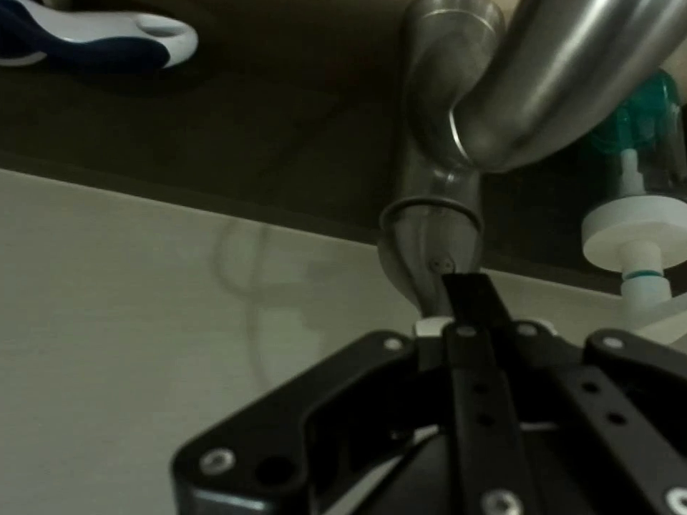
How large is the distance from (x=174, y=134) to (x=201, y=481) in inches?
12.31

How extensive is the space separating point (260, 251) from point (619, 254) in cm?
21.5

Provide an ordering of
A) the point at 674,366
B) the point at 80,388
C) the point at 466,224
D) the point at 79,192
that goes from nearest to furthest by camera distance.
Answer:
the point at 674,366, the point at 466,224, the point at 80,388, the point at 79,192

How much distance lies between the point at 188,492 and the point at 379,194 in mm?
291

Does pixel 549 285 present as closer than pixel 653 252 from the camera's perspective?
No

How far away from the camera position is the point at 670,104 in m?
0.303

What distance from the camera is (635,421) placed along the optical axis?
8.6 centimetres

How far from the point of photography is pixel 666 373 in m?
0.105

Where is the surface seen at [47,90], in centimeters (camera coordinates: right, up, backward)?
(-19.4, 11.0, -35.7)

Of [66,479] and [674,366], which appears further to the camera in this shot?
[66,479]

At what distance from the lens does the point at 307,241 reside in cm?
34.8

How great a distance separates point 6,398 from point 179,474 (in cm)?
27.4

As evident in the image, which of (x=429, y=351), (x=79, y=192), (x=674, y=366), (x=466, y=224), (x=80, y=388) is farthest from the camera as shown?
(x=79, y=192)

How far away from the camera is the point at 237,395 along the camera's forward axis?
30.8 centimetres

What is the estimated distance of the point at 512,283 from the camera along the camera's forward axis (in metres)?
0.354

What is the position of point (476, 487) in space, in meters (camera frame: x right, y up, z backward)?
(0.018, -0.031, -0.070)

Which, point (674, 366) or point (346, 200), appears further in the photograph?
point (346, 200)

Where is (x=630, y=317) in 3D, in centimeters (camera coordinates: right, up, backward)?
(14.7, -3.1, -26.2)

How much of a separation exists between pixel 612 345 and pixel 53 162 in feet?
1.136

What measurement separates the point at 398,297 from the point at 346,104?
14.4 cm

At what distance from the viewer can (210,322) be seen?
323 mm

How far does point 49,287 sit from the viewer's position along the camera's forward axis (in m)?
0.324

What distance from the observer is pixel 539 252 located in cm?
35.1
